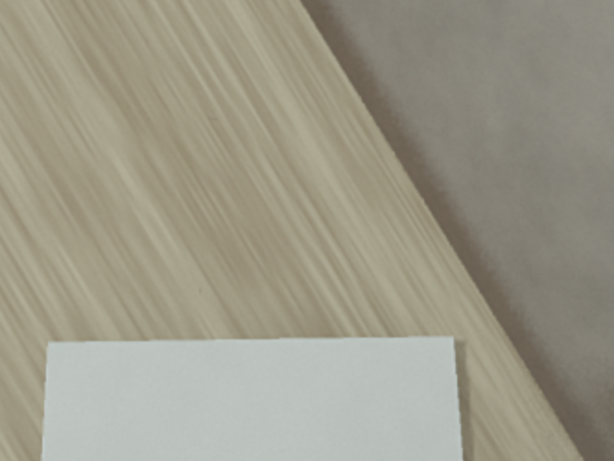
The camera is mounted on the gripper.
Query: how far away is pixel x=283, y=6 from the camera in this shot
(A) 33 cm
(B) 21 cm
(C) 51 cm
Result: A
Query: Which has more distance from the camera: pixel x=552, y=395 or pixel x=312, y=141?
(A) pixel x=312, y=141
(B) pixel x=552, y=395
Result: B
Query: Is pixel x=67, y=436 in excess of 31 cm from the lens?
(A) Yes
(B) No
Result: B
Query: Figure out whether pixel x=476, y=106 or pixel x=200, y=231 is nearer the camera.
(A) pixel x=476, y=106
(B) pixel x=200, y=231
Result: B
Query: Need depth of pixel x=506, y=425 from the camera.
(A) 30 cm
(B) 49 cm
Result: A
Query: Give the 3D distance separating pixel x=476, y=106 and pixel x=312, y=141.
(A) 11 cm
(B) 20 cm
Result: B
Query: I'd like to know the distance between pixel x=283, y=6 and pixel x=67, y=436.
(A) 12 cm
(B) 22 cm
(C) 42 cm
(D) 6 cm
Result: B
Query: Distance of pixel x=200, y=231 relative to pixel x=552, y=395?
(A) 23 cm
(B) 41 cm
Result: B
